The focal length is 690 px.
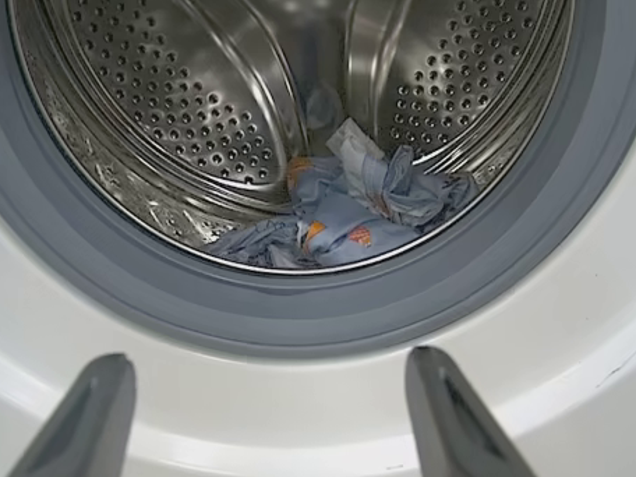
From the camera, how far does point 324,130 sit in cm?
60.5

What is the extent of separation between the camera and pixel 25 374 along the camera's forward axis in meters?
0.359

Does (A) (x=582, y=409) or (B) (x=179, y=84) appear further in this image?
(B) (x=179, y=84)

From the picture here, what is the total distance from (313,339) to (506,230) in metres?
0.113

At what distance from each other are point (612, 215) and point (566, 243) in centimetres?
2.4

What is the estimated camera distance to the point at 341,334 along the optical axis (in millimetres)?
357

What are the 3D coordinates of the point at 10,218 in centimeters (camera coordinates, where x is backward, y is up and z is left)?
(-31.6, 0.9, 14.5)

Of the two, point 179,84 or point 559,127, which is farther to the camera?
point 179,84

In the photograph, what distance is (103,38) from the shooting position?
0.542 m

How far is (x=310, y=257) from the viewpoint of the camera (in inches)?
17.80

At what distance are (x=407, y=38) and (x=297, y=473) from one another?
373 mm

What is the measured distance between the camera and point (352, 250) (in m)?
0.455

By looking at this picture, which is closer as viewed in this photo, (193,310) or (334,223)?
(193,310)

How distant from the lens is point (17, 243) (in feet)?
1.066

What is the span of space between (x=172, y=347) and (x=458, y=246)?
15.9cm

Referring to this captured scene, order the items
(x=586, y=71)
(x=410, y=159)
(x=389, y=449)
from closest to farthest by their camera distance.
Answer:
1. (x=586, y=71)
2. (x=389, y=449)
3. (x=410, y=159)

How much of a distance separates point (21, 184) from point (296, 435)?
0.665 ft

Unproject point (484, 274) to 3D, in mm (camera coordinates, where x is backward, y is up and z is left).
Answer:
(-340, -18, -82)

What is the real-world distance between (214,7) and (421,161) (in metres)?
0.219

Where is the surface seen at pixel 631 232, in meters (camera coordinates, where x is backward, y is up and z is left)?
(-0.330, 0.002, -0.148)

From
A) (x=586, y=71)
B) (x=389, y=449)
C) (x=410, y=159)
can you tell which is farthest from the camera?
(x=410, y=159)

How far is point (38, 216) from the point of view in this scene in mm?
319

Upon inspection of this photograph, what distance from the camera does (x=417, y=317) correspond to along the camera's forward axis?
0.351 m
